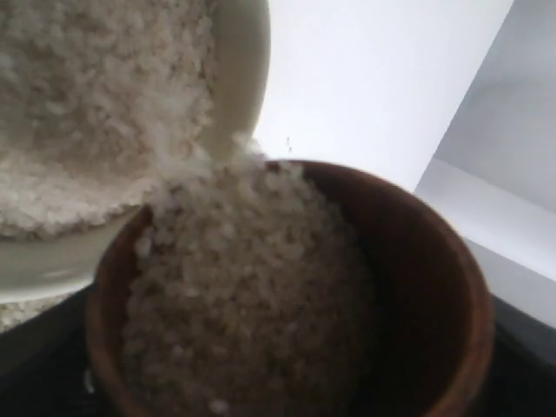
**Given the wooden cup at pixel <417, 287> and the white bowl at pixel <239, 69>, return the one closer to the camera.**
The wooden cup

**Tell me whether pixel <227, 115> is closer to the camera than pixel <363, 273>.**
No

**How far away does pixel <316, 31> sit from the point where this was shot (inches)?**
9.8 inches

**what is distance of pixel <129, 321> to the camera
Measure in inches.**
3.3 inches

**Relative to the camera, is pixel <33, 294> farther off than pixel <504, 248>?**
No

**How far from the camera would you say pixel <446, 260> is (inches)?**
3.3 inches

